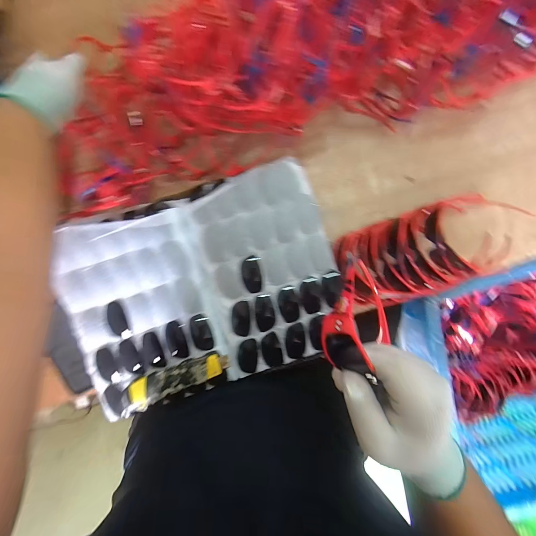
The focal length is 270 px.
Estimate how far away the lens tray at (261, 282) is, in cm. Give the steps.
Endpoints: (236, 176), (294, 361)
Real span: about 29.2 cm
Span in the image = sqrt((294 - 236)^2 + (361 - 176)^2) = 194 px
Distance = focal length * real span / span in the image = 270 * 29.2 / 194 = 40.6 cm
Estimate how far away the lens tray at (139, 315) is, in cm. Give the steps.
Endpoints: (76, 224), (142, 411)
Real span: about 28.0 cm
Span in the image = sqrt((142 - 76)^2 + (411 - 224)^2) = 198 px
Distance = focal length * real span / span in the image = 270 * 28.0 / 198 = 38.2 cm
